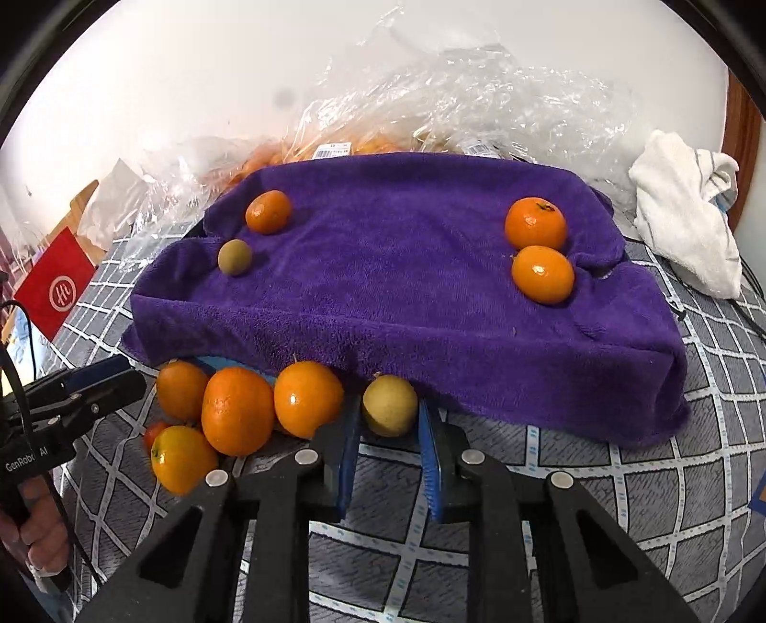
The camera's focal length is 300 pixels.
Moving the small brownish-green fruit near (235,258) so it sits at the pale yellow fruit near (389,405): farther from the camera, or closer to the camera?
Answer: closer
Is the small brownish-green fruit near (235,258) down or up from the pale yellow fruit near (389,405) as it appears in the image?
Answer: up
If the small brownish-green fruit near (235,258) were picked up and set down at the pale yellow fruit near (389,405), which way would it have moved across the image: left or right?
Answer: right
